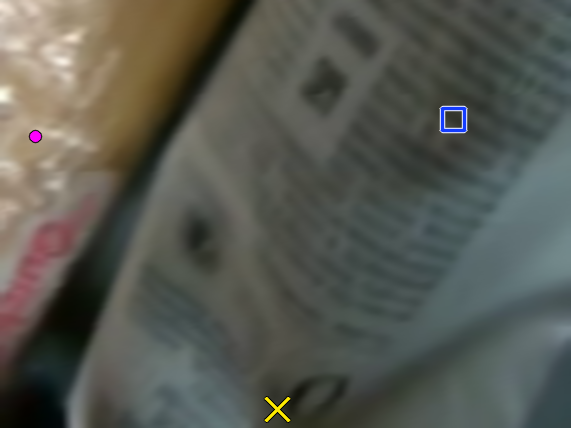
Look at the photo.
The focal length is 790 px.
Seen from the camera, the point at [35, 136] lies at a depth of 108 mm.
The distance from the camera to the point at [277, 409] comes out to 95 mm.
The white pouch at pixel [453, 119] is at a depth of 76 mm.
